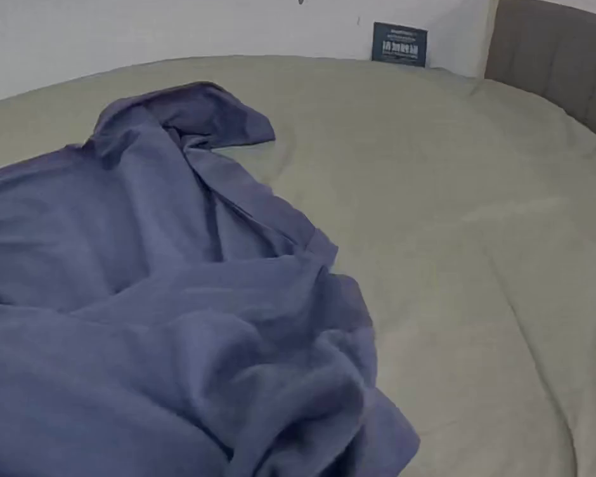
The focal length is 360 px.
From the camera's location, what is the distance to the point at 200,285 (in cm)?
19.7

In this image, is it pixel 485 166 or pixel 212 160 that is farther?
pixel 485 166

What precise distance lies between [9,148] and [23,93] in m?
0.747

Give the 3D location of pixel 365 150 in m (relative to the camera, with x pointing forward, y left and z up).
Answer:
(0.376, -0.071, 0.094)

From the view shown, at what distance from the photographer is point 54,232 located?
231 millimetres

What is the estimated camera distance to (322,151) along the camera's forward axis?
36.5 centimetres

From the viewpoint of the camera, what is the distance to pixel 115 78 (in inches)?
30.42

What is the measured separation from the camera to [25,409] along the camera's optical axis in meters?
0.131

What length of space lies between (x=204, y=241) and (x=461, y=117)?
46.9 cm

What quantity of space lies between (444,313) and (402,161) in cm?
19.8

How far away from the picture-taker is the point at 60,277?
0.201 meters

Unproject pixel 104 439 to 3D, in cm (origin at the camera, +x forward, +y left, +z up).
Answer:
(12.6, 8.6, -8.6)

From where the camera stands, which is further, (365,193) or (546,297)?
(365,193)

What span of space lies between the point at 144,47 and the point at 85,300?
105.2cm

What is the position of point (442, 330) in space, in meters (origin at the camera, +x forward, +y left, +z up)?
(0.199, -0.086, -0.050)

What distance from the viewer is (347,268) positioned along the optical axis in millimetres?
234

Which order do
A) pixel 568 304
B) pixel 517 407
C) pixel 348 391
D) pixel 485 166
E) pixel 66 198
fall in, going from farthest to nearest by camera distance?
pixel 485 166 → pixel 66 198 → pixel 568 304 → pixel 517 407 → pixel 348 391

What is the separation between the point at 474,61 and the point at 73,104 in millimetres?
1168

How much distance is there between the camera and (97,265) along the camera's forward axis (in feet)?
0.688

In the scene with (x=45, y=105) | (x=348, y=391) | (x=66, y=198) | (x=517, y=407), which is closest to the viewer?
(x=348, y=391)

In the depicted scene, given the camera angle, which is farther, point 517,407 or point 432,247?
point 432,247

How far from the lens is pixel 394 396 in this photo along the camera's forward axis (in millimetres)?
165

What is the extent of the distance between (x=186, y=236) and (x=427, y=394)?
6.79 inches
